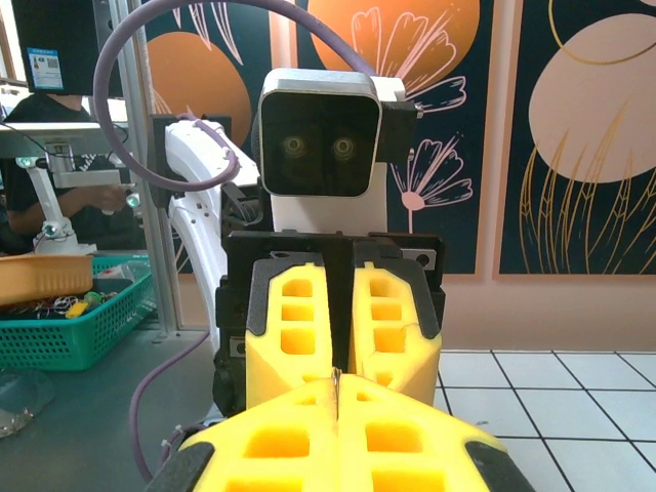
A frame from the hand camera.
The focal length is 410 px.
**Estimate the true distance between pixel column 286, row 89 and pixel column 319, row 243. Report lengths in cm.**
6.1

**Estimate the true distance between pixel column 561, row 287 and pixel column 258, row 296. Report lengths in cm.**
73.6

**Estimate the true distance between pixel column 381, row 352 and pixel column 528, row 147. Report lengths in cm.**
66.7

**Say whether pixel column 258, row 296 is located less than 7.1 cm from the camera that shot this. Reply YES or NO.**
NO

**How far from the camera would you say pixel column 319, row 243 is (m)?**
0.167

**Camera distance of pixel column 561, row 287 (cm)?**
72.0

